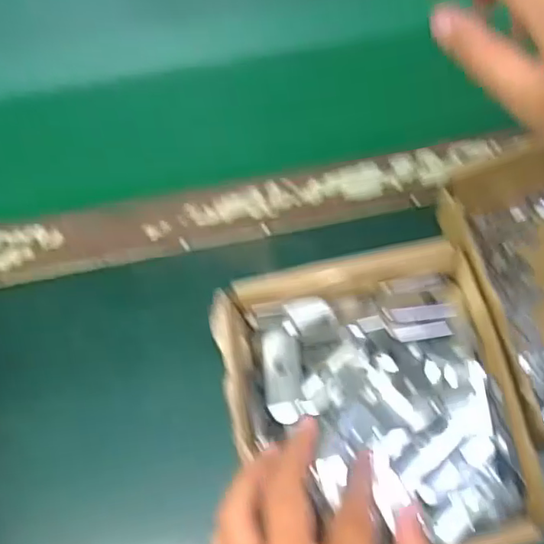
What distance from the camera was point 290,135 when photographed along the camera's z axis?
112.5 centimetres

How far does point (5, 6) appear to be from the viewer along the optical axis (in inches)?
35.23

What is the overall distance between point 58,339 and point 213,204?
0.130 meters

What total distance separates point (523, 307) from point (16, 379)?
0.313 m

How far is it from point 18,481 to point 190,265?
164 mm

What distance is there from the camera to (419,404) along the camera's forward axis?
1.034 feet

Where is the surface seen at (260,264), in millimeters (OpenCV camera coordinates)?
(-3, -1, 402)

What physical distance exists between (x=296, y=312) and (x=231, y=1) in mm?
705

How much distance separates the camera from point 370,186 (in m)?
0.411

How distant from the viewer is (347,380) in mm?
330

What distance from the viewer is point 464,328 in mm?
328

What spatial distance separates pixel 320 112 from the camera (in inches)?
42.95

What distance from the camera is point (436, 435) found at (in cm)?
30.7

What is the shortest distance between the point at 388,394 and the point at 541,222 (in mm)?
161

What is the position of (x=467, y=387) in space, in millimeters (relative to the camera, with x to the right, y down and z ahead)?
(112, 65, 316)

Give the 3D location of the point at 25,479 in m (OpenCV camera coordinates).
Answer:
(-0.138, 0.124, 0.367)

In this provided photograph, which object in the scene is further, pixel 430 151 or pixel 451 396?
pixel 430 151

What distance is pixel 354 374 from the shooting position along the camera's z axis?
1.082 feet

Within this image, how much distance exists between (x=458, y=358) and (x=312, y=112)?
832mm

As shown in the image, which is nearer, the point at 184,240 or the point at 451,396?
the point at 451,396
